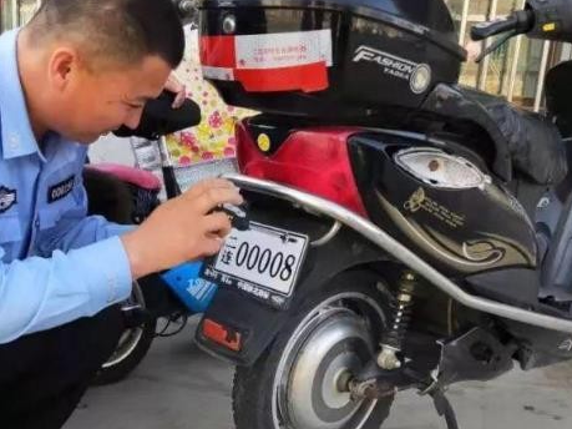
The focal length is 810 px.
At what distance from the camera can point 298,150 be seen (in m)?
1.71

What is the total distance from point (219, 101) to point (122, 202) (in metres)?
0.62

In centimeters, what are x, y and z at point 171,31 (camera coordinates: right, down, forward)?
(-20, -31, 138)

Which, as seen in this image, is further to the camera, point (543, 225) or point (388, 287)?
point (543, 225)

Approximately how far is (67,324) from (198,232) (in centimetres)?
52

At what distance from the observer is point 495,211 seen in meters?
1.82

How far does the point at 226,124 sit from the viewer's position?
2.78 meters

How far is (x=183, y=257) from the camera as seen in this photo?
1.40m

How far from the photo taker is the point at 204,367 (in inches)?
108

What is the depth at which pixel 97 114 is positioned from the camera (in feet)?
4.56

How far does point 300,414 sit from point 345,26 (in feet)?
2.85

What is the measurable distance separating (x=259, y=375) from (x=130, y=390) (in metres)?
0.89

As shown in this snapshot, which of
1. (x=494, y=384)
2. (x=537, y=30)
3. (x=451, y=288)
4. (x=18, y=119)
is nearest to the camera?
(x=18, y=119)

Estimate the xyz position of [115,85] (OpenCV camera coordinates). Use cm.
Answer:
(-29, -22, 134)

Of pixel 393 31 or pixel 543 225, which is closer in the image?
pixel 393 31

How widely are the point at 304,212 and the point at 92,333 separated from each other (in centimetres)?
55

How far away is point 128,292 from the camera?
4.63 feet

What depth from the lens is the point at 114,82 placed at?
4.40ft

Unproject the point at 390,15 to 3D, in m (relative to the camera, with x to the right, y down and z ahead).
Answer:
(0.21, -0.39, 1.63)

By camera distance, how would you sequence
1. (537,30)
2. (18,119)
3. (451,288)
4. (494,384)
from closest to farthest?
(18,119) → (451,288) → (537,30) → (494,384)

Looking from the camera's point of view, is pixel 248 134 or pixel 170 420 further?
pixel 170 420

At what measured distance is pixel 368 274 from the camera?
1880 mm

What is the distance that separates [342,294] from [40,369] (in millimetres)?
690
